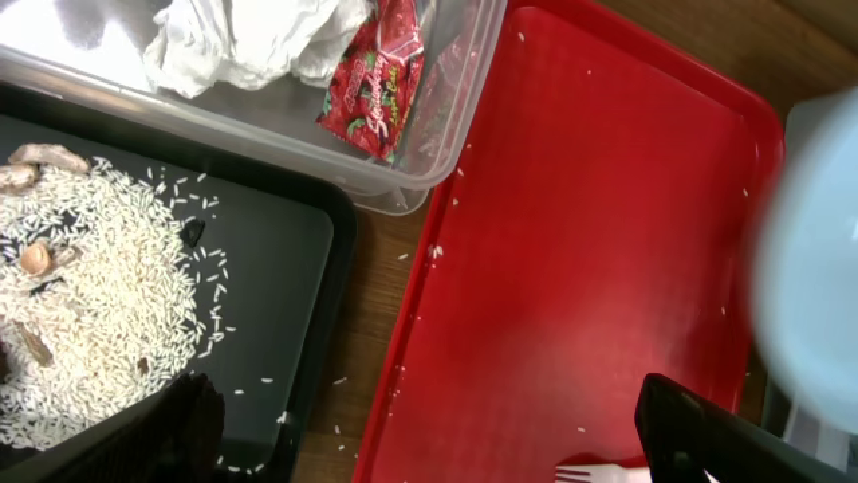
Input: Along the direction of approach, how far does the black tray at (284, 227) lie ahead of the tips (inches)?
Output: 6.9 in
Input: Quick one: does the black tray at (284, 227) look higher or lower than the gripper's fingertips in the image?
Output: higher
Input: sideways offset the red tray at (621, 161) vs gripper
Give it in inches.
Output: right: 6.0 in
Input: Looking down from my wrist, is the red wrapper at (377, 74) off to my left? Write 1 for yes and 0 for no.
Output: 1
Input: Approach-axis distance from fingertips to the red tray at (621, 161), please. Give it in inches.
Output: 10.6 in
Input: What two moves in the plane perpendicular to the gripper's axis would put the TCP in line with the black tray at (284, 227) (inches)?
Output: left: 3.5 in, down: 1.5 in
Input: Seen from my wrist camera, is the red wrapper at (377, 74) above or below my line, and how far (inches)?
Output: up: 1.9 in
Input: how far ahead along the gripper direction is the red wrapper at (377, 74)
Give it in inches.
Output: 8.7 in
